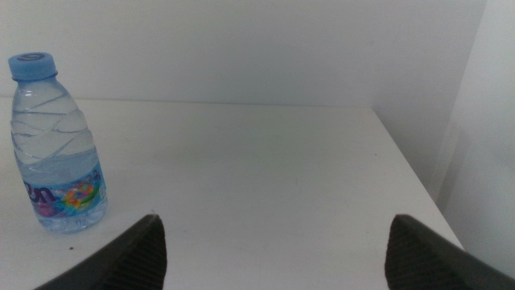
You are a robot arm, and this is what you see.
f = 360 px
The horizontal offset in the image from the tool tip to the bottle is eighteen centimetres to the left.
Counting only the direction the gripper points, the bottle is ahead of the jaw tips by nineteen centimetres.
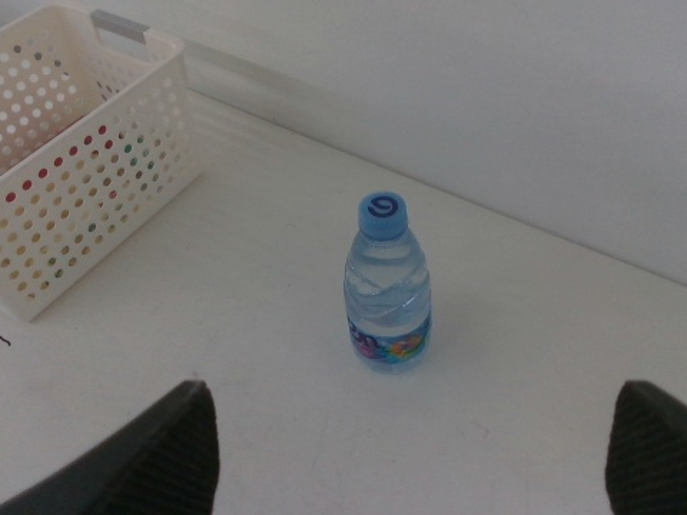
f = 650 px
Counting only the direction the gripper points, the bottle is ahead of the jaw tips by thirty-one centimetres.
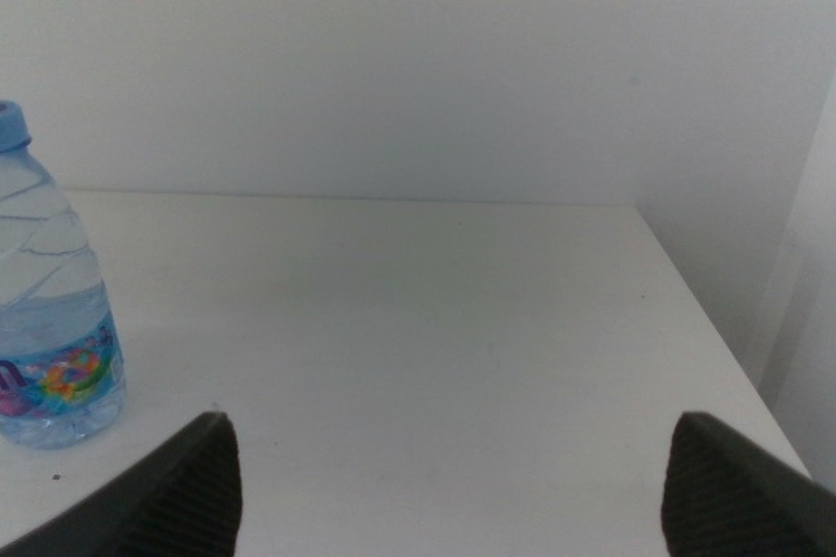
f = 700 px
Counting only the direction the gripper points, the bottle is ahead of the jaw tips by nineteen centimetres.
